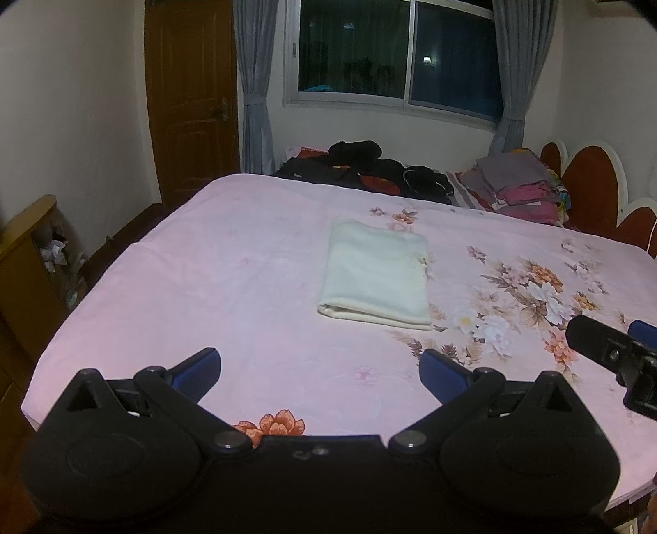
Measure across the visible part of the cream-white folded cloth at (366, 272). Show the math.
Physical size ≈ 17.4 cm
Edges: (325, 266), (427, 281)
Apparent size = √((427 - 325)² + (281 - 266)²) = 103 px
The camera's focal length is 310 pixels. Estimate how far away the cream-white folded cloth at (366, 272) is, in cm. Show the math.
Distance from the camera = focal length · physical size / apparent size = 310 · 17.4 / 103 = 52.4 cm
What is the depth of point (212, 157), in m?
2.20
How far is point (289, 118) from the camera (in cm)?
201.0
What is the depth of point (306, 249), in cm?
60.4
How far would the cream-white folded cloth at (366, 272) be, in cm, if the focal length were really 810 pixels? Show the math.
Distance from the camera = focal length · physical size / apparent size = 810 · 17.4 / 103 = 136.8 cm
